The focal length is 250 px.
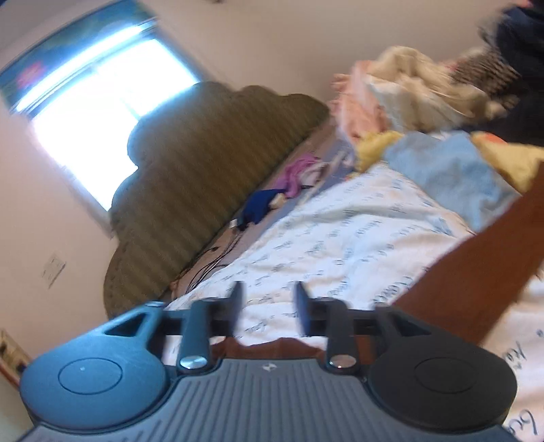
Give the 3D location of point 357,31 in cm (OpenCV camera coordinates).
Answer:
(61.1, -134.1, 127.4)

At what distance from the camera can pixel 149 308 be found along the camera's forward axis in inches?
3.28

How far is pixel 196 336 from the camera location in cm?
6.8

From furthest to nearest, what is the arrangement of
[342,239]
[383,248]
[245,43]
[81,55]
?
[245,43]
[81,55]
[342,239]
[383,248]

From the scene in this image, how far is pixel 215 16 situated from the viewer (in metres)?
1.515

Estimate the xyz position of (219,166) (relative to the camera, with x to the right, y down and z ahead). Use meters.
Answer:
(-0.272, -0.341, 1.367)

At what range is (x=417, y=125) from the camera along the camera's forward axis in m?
0.427

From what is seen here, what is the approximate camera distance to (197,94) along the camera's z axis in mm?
1353

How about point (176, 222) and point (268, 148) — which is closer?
point (176, 222)

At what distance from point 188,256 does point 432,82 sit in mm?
1207

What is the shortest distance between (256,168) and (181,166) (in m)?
0.441

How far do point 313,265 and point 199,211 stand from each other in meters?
0.994

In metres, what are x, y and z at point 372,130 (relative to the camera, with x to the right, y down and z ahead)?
(0.254, -0.238, 0.556)

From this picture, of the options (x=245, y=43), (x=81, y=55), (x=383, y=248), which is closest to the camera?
(x=383, y=248)

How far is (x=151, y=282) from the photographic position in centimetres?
112.2

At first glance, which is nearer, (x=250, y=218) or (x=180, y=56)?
(x=250, y=218)

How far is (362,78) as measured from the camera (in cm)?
63.6

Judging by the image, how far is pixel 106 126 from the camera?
1.162 m

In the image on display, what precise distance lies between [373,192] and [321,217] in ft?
0.387

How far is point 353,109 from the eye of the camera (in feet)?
2.055

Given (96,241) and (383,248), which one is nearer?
(383,248)

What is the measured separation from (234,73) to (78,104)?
41.92 inches

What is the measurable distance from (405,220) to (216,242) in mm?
1089
